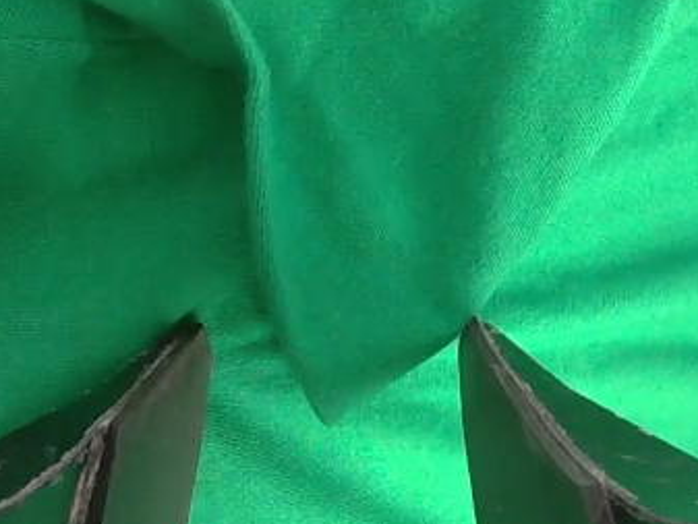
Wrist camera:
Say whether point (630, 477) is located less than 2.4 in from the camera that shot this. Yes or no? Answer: No
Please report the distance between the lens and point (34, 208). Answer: Somewhere near 13 cm.
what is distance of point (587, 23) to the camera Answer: Its depth is about 14 cm.
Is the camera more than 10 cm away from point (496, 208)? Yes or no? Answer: Yes
